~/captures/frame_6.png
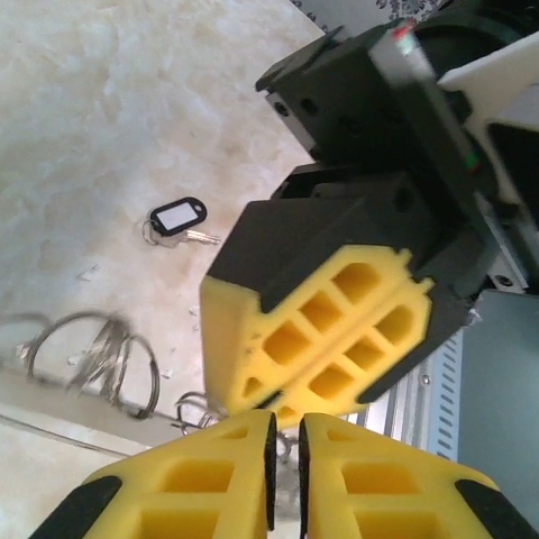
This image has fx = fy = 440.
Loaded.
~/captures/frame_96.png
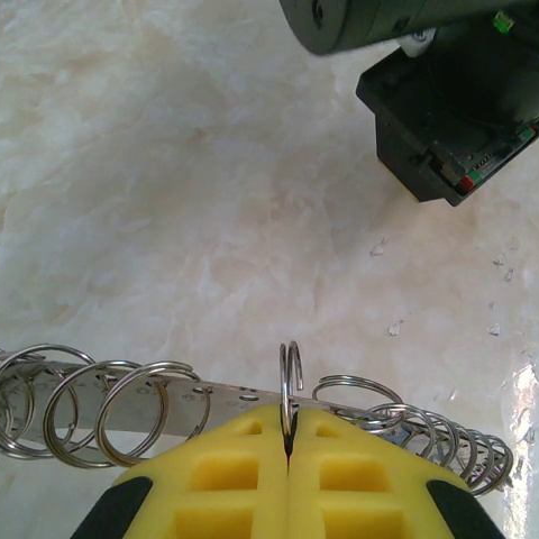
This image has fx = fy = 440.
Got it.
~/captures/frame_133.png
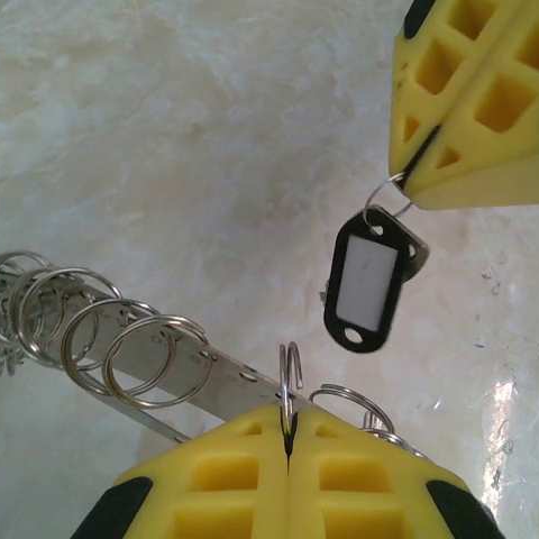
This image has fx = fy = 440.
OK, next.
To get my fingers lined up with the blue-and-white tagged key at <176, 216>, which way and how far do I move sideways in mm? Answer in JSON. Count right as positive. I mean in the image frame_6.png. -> {"right_mm": -81}
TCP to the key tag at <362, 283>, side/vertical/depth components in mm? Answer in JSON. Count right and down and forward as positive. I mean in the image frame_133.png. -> {"right_mm": 21, "down_mm": -12, "forward_mm": 47}
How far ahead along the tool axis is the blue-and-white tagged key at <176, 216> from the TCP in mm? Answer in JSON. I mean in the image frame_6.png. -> {"answer_mm": 234}
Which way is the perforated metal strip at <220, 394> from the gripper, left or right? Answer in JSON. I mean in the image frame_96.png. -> {"answer": "left"}
